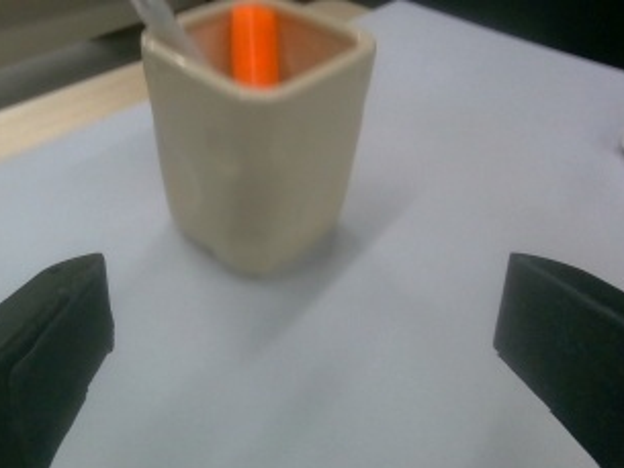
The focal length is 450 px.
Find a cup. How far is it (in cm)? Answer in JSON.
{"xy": [256, 144], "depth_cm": 16.6}
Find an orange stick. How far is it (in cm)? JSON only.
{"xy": [256, 70], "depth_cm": 21.3}
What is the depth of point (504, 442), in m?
0.18
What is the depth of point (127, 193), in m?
0.28
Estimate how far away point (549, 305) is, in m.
0.08
